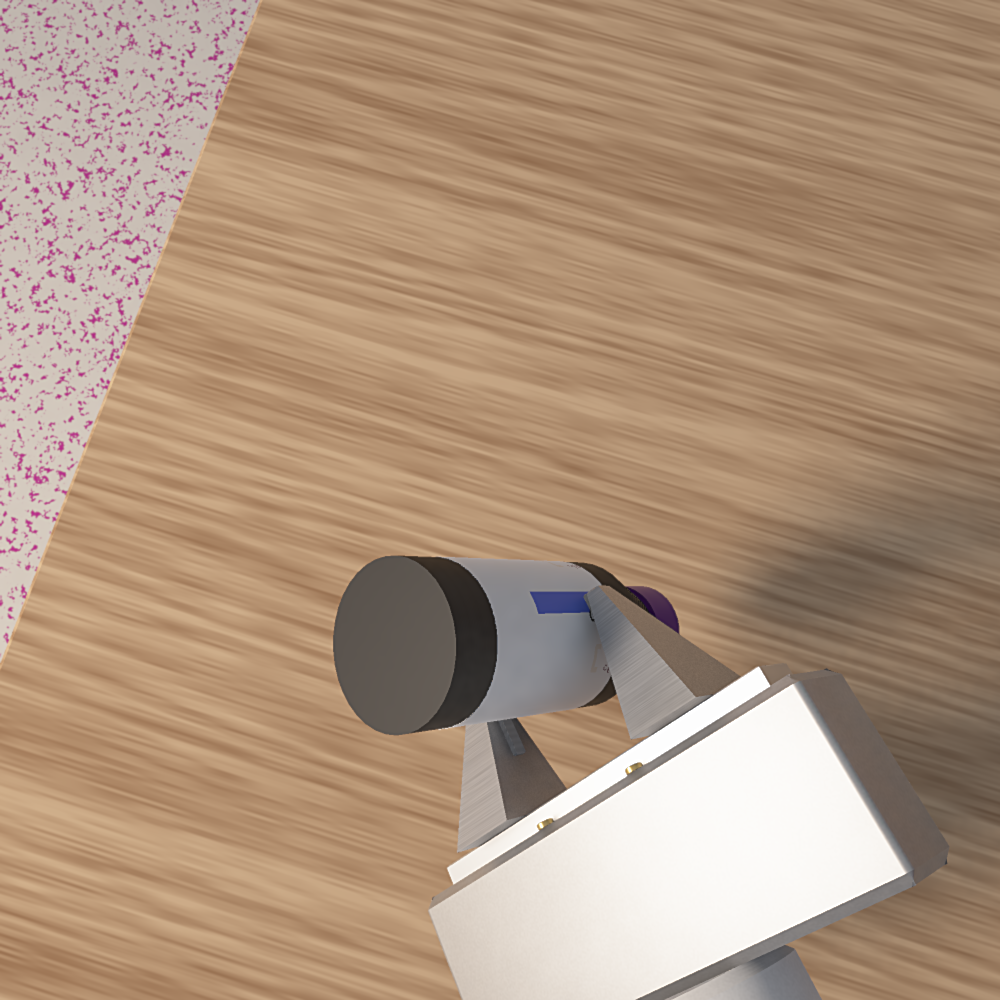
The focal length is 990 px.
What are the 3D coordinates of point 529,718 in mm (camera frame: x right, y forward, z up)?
(11, 365, -81)

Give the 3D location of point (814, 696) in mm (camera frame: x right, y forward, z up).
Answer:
(71, 223, -44)

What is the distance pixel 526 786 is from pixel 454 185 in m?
0.24

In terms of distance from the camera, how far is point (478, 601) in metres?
0.24

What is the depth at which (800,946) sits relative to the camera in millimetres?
352

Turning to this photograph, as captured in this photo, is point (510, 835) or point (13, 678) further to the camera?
point (13, 678)

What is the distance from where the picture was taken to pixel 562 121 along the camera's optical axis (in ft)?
1.34

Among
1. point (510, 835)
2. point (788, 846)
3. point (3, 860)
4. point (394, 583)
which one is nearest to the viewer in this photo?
point (788, 846)

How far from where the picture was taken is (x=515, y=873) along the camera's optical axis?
0.27 metres

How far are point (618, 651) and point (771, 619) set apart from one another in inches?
5.29

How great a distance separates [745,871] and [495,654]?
76 millimetres

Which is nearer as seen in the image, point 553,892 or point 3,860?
point 553,892

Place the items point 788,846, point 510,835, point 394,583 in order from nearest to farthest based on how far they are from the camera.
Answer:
1. point 788,846
2. point 394,583
3. point 510,835

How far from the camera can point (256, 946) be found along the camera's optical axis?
1.148ft

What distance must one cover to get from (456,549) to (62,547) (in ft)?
0.49

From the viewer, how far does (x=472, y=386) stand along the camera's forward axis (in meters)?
0.39

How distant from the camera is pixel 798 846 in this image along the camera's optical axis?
0.721ft

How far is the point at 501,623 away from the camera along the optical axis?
0.805ft

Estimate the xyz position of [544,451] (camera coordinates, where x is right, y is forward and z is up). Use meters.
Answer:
(0.017, 0.384, 0.019)

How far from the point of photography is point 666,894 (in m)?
0.24

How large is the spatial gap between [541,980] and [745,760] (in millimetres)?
88

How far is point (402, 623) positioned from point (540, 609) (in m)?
0.04
